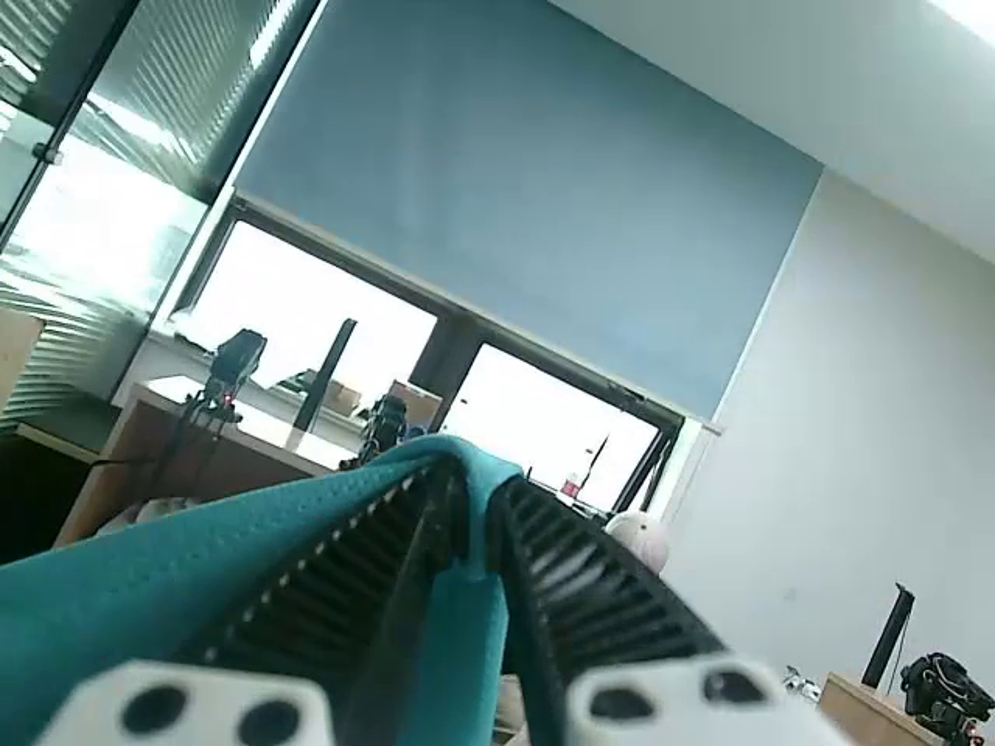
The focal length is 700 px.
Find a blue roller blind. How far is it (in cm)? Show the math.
Pixel: (513, 204)
Opposite edges: (303, 54), (770, 282)
Apparent span = √((770 - 303)² + (282 - 54)²) = 520 px
Real span ≈ 181.1 cm
Distance = focal length × real span / apparent span = 700 × 181.1 / 520 = 243.8 cm
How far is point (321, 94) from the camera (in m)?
2.333
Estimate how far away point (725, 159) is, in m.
2.551
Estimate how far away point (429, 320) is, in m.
2.550
